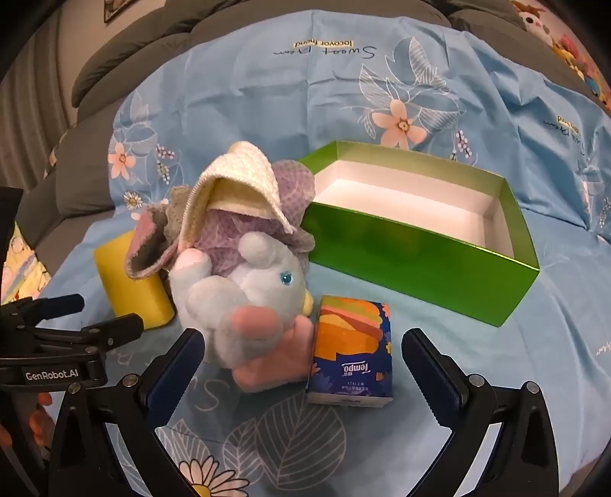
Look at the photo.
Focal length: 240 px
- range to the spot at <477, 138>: 11.2 inches
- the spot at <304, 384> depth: 5.8 inches
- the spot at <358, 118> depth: 11.9 inches
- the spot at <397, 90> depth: 10.4 inches
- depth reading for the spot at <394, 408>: 5.0 inches
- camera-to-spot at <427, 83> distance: 9.6 inches
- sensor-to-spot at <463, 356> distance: 5.6 inches
